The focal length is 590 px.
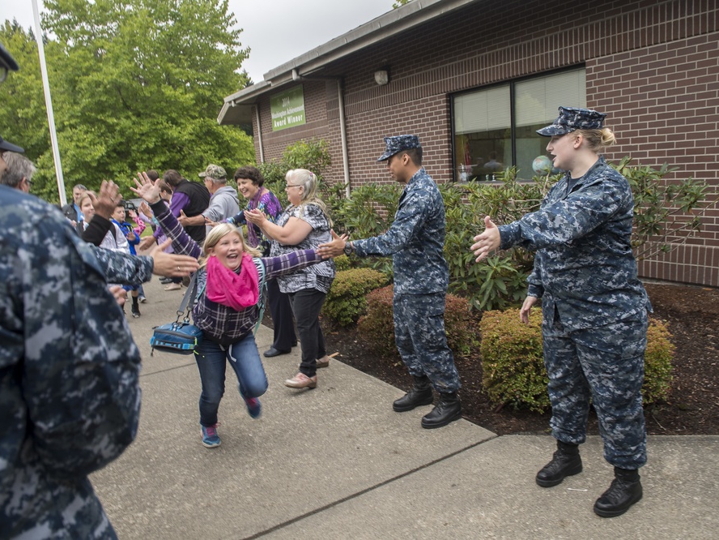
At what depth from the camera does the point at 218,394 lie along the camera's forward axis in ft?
12.7

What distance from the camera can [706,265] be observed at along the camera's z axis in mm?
6037

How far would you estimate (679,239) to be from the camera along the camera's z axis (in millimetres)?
6189

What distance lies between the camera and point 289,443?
395 cm

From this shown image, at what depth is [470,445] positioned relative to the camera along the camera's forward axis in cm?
371

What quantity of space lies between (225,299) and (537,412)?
2269 mm

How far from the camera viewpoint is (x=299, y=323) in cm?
490

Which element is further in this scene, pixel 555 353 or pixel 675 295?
pixel 675 295

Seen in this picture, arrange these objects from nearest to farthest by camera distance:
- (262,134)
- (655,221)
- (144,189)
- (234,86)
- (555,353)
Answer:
(555,353) → (144,189) → (655,221) → (262,134) → (234,86)

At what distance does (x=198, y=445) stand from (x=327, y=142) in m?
9.02

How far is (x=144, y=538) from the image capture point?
3.03m

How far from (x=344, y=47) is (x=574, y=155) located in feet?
24.7

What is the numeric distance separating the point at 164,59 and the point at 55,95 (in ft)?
12.5

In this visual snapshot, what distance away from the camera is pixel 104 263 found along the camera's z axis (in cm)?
202

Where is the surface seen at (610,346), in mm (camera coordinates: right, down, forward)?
(1210, 369, 2835)

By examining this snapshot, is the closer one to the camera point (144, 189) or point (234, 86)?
point (144, 189)

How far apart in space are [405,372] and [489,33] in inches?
206

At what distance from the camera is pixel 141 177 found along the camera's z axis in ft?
12.6

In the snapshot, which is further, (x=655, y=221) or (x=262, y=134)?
(x=262, y=134)

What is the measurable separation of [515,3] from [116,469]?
23.2 feet

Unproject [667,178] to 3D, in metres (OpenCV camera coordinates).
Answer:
(3.28, -0.97, 6.25)

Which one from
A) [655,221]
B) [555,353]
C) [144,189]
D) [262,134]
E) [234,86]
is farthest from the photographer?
[234,86]

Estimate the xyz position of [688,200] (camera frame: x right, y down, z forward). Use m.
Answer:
(3.06, -0.64, 5.46)
